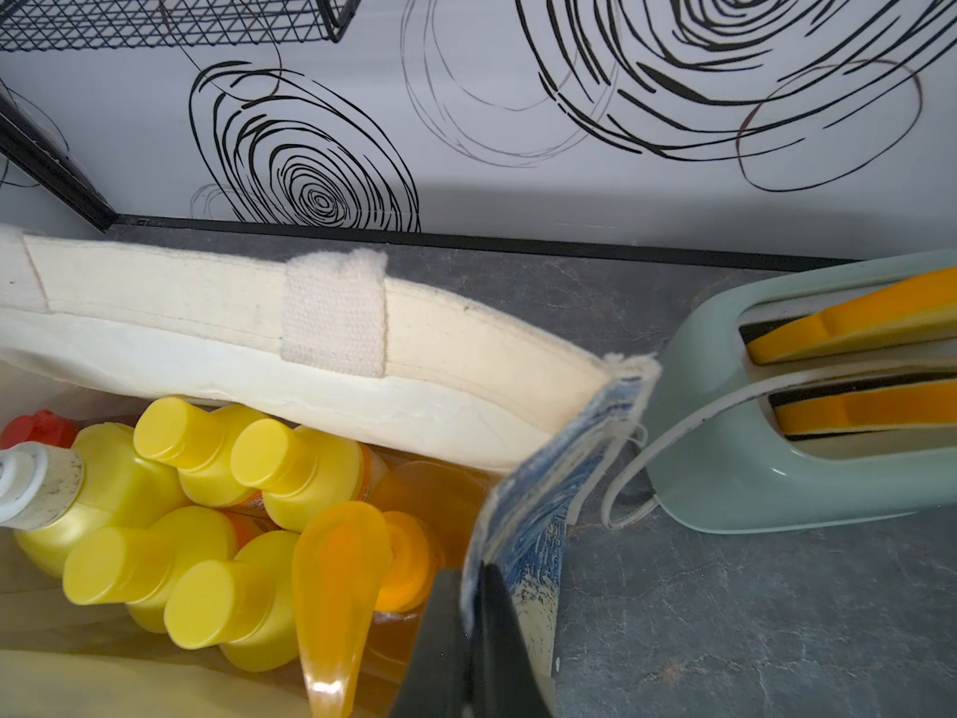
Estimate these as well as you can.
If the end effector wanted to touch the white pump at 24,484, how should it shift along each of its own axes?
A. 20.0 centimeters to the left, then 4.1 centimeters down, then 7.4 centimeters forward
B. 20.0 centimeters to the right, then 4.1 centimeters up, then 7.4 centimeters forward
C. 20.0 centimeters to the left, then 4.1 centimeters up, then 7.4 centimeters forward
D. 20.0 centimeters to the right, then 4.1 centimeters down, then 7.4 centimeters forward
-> A.
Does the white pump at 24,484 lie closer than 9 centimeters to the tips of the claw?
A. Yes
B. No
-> B.
